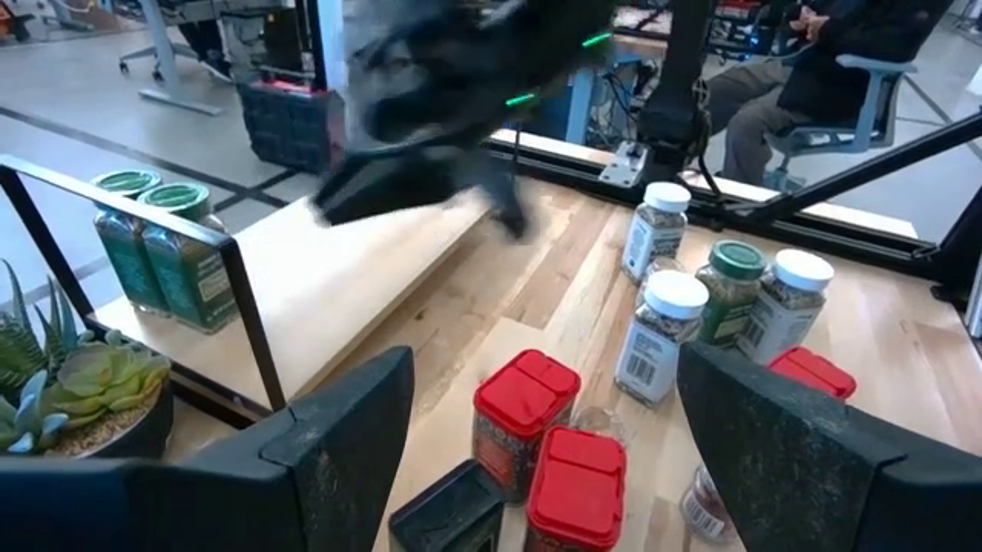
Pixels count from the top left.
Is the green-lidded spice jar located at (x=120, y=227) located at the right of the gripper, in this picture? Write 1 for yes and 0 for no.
0

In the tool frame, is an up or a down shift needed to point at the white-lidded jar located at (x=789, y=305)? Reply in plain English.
In the gripper's frame, the vertical direction toward the white-lidded jar located at (x=789, y=305) is down.

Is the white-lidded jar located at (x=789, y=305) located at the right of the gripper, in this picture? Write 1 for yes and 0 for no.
1

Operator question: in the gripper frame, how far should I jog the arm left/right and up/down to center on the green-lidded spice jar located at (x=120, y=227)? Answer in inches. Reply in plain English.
To center the green-lidded spice jar located at (x=120, y=227) on the tool axis, the gripper moves 10.8 inches left and 1.1 inches down.

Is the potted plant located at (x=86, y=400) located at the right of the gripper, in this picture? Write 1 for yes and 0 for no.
0

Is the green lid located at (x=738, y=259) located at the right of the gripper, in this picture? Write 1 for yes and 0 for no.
1

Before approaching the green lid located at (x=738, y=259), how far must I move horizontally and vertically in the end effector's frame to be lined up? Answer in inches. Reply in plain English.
To line the gripper up with the green lid located at (x=738, y=259) in its own frame, it should move 7.7 inches right and 2.8 inches down.

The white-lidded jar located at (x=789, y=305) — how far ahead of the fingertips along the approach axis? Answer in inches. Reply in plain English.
The approach-axis offset between the TCP and the white-lidded jar located at (x=789, y=305) is 11.6 inches.

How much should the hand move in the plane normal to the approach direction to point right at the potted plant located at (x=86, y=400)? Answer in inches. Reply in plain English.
Aligning the claw with the potted plant located at (x=86, y=400) in the tool frame takes 9.8 inches left and 4.3 inches down.

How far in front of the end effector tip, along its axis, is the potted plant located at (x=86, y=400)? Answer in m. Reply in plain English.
Along where the gripper points, the separation between its tips and the potted plant located at (x=86, y=400) is 0.148 meters.

